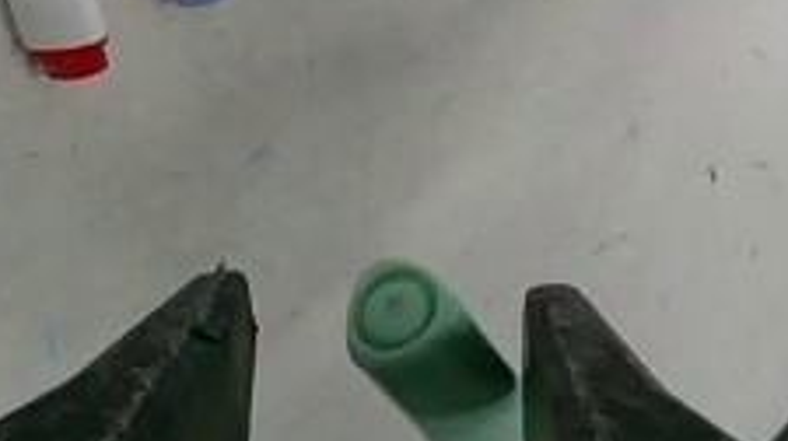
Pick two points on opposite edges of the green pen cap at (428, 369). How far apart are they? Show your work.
Real size ≈ 1.2 cm
Opposite edges: (393, 404), (473, 327)
Apparent size = √((473 - 393)² + (404 - 327)²) = 111 px
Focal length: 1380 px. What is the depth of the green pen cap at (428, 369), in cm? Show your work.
Distance from the camera = focal length × real size / apparent size = 1380 × 1.2 / 111 = 14.9 cm
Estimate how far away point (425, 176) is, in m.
0.321
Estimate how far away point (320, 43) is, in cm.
27.7
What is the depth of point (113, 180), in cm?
24.0
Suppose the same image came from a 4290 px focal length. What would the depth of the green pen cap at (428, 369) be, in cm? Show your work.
Distance from the camera = focal length × real size / apparent size = 4290 × 1.2 / 111 = 46.4 cm
